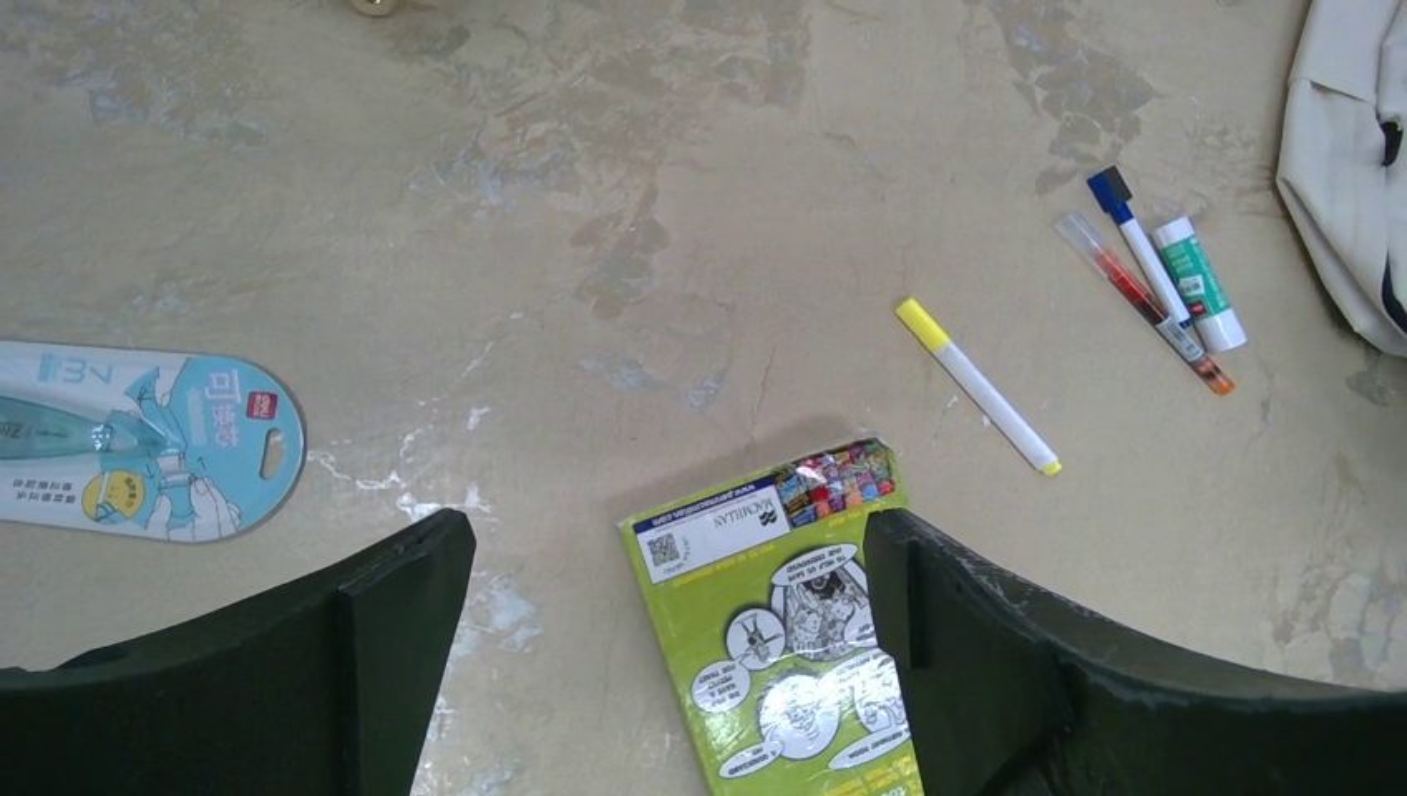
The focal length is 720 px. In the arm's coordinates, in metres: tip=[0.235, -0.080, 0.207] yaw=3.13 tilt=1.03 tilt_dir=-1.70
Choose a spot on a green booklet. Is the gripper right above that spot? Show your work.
Green booklet: pixel (788, 630)
Going straight down, the gripper lands at: (613, 533)
Offset right in the picture ≈ 0.079 m
Offset up in the picture ≈ -0.043 m
Picture right, in the arm's axes = (cos(yaw), sin(yaw)) = (cos(3.13), sin(3.13)) = (-1.000, 0.012)
Picture up, in the arm's axes = (-sin(yaw), cos(yaw)) = (-0.012, -1.000)
Move = offset right × picture right + offset up × picture up = 0.079 × (-1.000, 0.012) + (-0.043) × (-0.012, -1.000) = (-0.078, 0.044) m
New position = tip + move = (0.235, -0.080) + (-0.078, 0.044) = (0.157, -0.036) m
Length of the move = √((-0.078)² + 0.044²) = 0.090 m
Lined up (within 0.02 m)? 0.090 ≥ 0.02, so no
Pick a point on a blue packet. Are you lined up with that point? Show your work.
Blue packet: pixel (143, 440)
Going straight down, the gripper lands at: (613, 533)
Offset right in the picture ≈ -0.200 m
Offset up in the picture ≈ 0.037 m
Picture right, in the arm's axes = (cos(yaw), sin(yaw)) = (cos(3.13), sin(3.13)) = (-1.000, 0.012)
Picture up, in the arm's axes = (-sin(yaw), cos(yaw)) = (-0.012, -1.000)
Move = offset right × picture right + offset up × picture up = -0.200 × (-1.000, 0.012) + 0.037 × (-0.012, -1.000) = (0.200, -0.039) m
New position = tip + move = (0.235, -0.080) + (0.200, -0.039) = (0.435, -0.119) m
Length of the move = √(0.200² + (-0.039)²) = 0.204 m
Lined up (within 0.02 m)? 0.204 ≥ 0.02, so no
